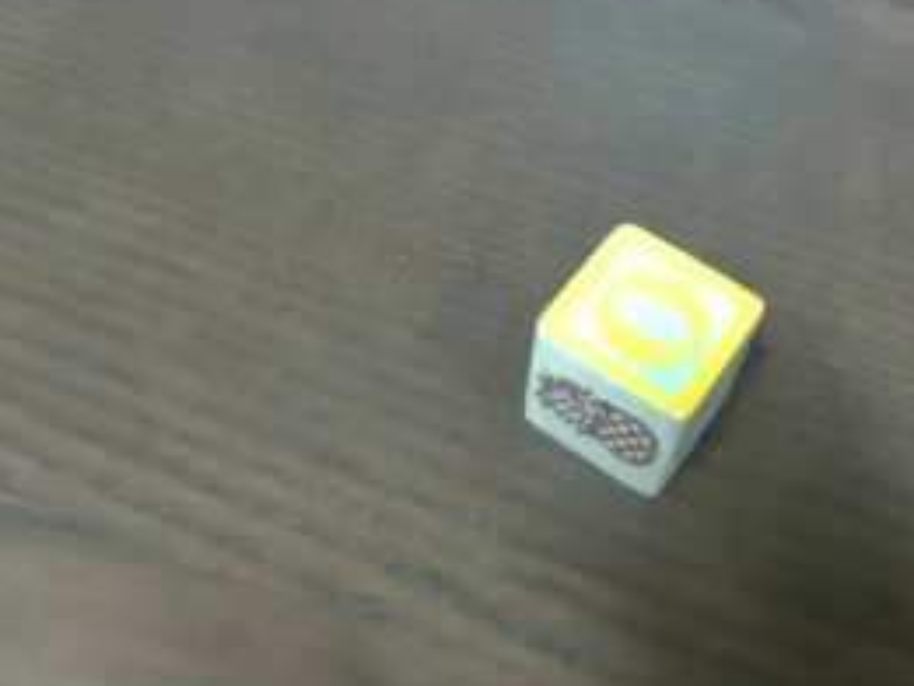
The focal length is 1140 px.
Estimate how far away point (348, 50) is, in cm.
25.9
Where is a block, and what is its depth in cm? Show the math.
Pixel: (649, 320)
Edges: (572, 450), (696, 259)
Apparent size = sqrt((696 - 572)**2 + (450 - 259)**2) = 228 px
True size ~ 4.0 cm
Distance = focal length * true size / apparent size = 1140 * 4.0 / 228 = 20.0 cm
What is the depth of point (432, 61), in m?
0.260
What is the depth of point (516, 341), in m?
0.224
